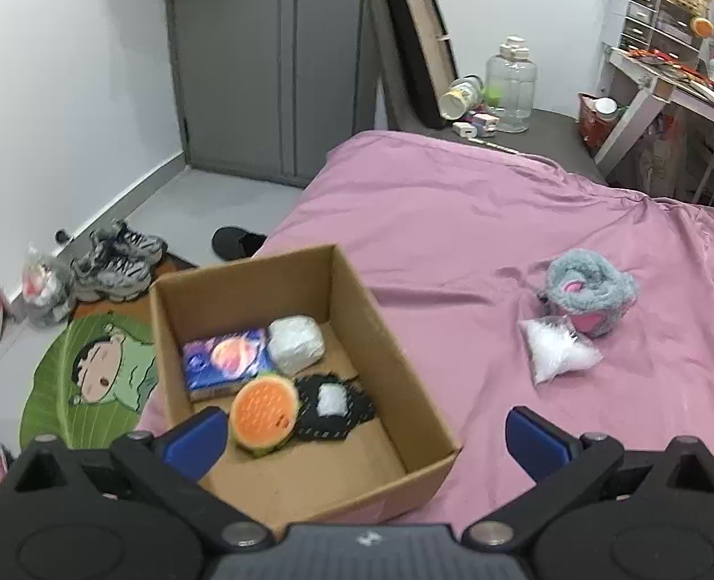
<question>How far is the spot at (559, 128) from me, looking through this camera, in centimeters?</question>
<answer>93.8</answer>
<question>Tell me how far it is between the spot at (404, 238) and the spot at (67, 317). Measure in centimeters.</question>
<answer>98.9</answer>
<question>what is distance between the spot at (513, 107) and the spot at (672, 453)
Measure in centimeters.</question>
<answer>96.6</answer>
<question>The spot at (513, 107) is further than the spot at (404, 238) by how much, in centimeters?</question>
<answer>36.9</answer>
